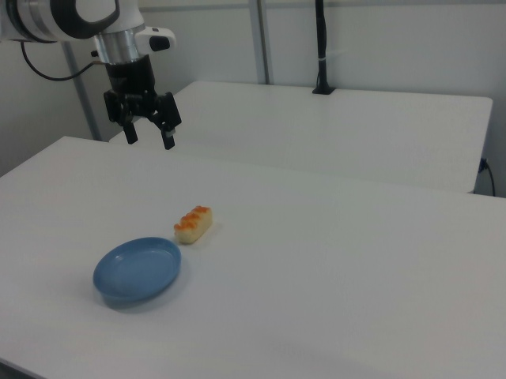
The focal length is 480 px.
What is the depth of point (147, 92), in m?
0.82
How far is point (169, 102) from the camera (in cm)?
82.4
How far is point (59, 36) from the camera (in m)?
0.69
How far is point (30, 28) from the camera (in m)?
0.70
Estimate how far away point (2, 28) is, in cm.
70.3
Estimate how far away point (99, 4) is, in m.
0.69
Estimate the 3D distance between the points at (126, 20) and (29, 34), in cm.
14.3
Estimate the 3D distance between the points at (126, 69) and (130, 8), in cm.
9.5
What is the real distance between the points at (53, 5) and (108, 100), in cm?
24.4
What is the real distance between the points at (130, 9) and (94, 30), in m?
0.09
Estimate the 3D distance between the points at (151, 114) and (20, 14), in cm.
24.8
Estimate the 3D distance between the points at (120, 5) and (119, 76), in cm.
11.2
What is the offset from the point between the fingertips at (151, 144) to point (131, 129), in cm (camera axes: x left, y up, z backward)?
3.9, 3.1, -0.9
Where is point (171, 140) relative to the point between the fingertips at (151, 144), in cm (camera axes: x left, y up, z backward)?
-4.4, 0.3, 3.9
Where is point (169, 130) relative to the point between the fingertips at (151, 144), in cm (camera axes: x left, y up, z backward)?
-4.2, 2.1, 4.8
